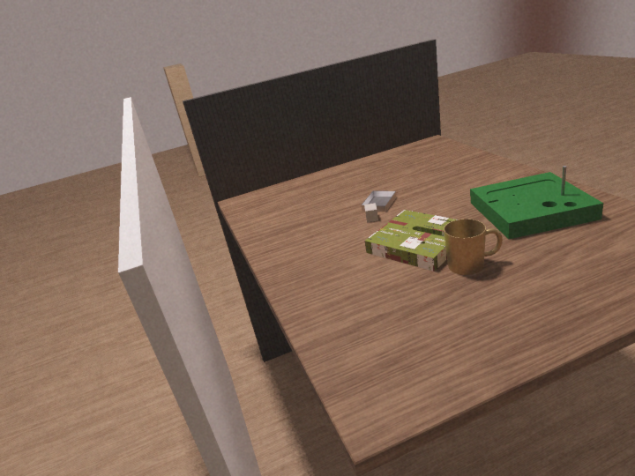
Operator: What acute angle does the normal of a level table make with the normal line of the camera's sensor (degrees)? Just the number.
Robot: 62
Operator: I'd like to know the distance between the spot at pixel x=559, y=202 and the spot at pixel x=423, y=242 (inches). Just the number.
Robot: 12.7
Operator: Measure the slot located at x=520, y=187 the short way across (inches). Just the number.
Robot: 1.4
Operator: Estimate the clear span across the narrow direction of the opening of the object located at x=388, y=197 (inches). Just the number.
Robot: 2.6
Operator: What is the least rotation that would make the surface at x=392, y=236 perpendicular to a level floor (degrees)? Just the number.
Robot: 90
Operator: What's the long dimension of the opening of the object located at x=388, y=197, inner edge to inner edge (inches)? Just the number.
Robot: 3.5
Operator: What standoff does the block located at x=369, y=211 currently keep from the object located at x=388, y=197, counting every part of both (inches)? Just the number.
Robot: 0.6
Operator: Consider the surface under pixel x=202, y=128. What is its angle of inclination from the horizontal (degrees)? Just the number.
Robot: 90
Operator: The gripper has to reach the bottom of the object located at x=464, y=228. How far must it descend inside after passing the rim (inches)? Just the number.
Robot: 3.3
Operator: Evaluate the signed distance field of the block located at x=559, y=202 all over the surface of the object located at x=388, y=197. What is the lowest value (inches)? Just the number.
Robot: 8.0
